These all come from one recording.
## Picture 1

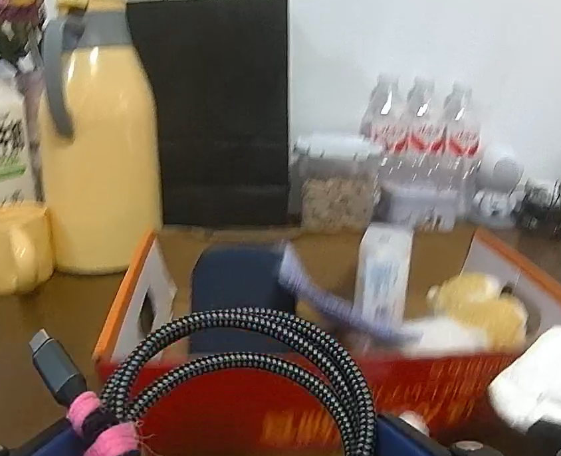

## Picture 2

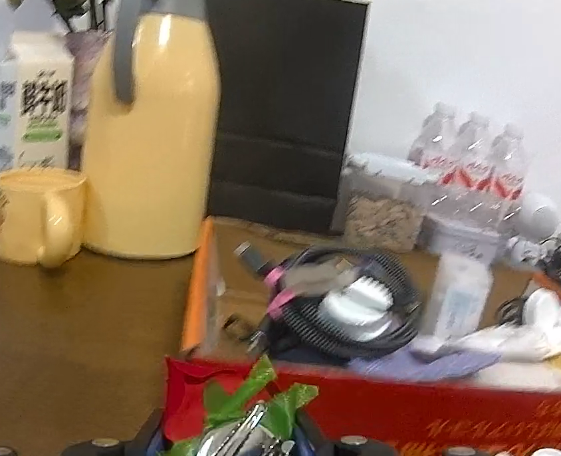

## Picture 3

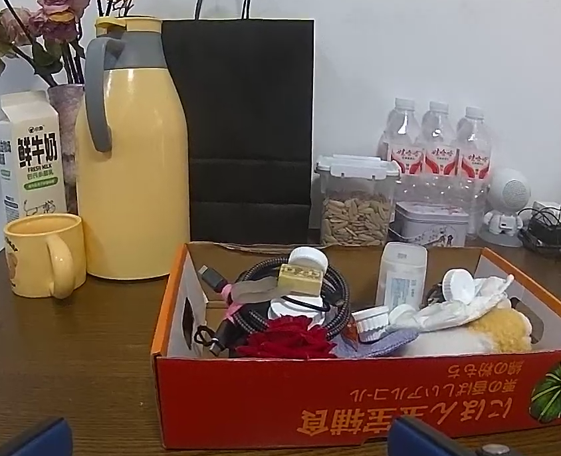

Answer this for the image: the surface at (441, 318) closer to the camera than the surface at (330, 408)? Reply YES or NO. NO.
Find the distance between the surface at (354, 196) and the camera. Approx. 68.9 cm.
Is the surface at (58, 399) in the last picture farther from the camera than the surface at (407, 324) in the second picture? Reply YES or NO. YES.
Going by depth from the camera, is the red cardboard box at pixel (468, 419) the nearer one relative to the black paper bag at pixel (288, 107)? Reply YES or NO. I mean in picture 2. YES.
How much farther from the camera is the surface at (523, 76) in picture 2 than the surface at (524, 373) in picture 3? 43.0 cm.
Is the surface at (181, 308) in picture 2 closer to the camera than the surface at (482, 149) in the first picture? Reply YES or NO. YES.
